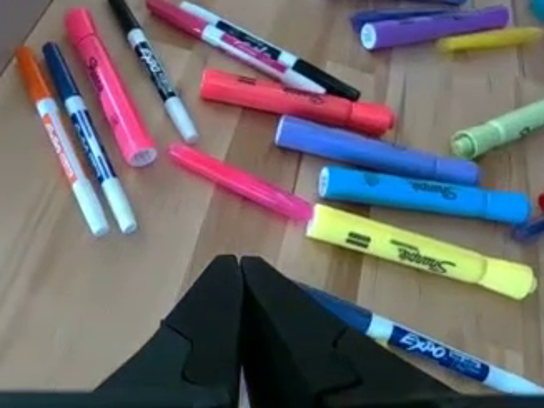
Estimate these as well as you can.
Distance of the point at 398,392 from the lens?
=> 6.1 centimeters
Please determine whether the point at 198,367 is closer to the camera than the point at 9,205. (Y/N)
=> Y
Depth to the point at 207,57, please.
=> 35.3 centimeters
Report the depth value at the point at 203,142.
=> 31.6 centimeters
